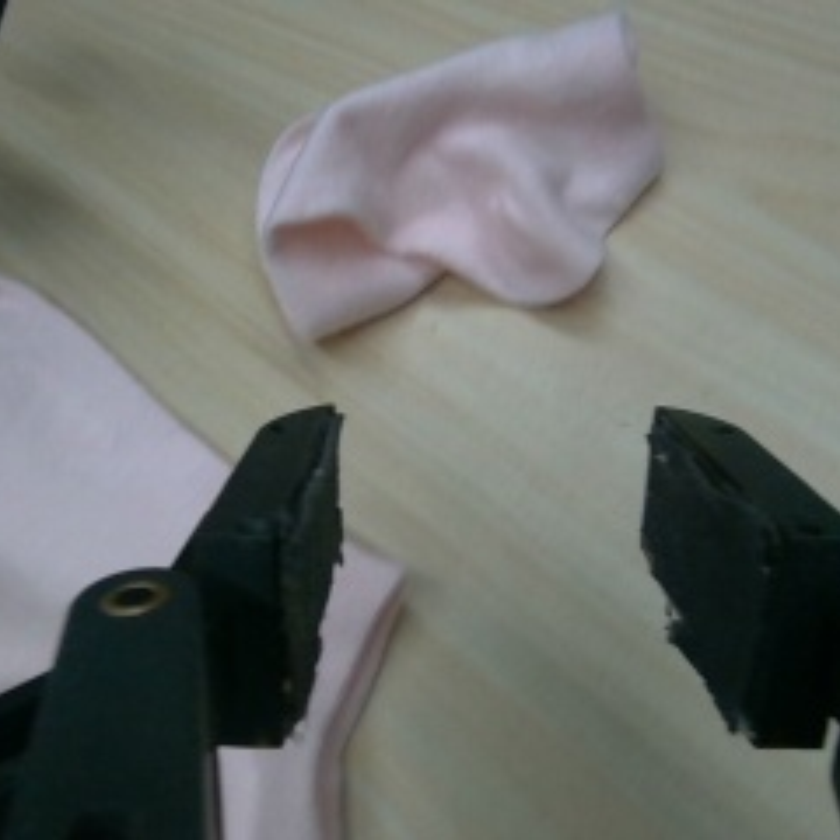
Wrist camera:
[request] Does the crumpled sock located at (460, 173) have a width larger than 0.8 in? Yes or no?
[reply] yes
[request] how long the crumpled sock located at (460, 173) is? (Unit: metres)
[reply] 0.101 m
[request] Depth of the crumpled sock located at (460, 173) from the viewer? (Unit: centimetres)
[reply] 18.4 cm
